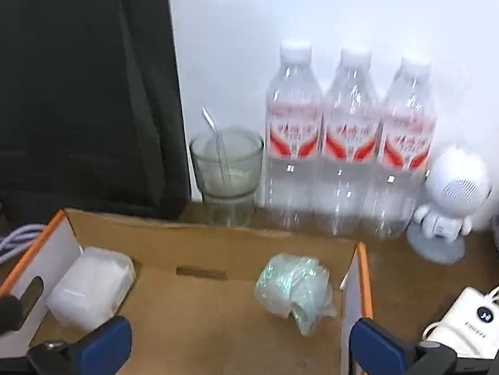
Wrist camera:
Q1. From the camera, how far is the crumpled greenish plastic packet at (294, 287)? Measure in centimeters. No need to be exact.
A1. 34 cm

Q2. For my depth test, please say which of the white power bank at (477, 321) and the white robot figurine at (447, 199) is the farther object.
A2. the white robot figurine

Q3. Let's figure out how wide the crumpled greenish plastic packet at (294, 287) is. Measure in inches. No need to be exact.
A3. 3 in

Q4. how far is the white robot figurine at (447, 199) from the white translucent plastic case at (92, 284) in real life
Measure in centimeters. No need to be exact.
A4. 39 cm

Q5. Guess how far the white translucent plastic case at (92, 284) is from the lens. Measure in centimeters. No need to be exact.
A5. 36 cm

